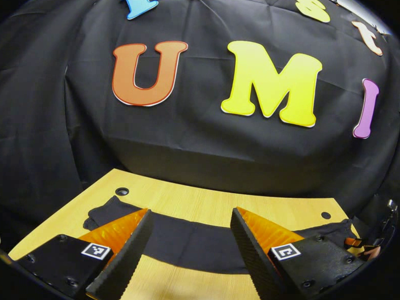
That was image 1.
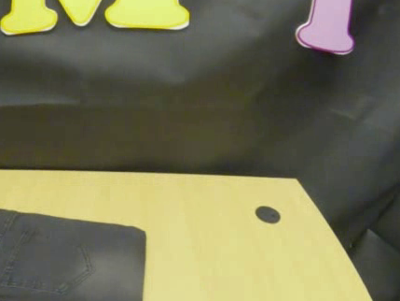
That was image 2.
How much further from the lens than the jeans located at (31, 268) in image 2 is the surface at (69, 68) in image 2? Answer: 18.0 centimetres
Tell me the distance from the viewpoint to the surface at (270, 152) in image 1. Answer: 53.2 centimetres
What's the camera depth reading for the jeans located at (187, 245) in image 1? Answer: 36.6 centimetres
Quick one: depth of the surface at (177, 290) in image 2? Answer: 38.0 centimetres
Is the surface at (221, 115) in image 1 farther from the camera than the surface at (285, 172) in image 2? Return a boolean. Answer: false
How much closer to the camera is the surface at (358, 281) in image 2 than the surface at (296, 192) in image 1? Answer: 14.5 centimetres
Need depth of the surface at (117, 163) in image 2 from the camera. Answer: 63.6 centimetres
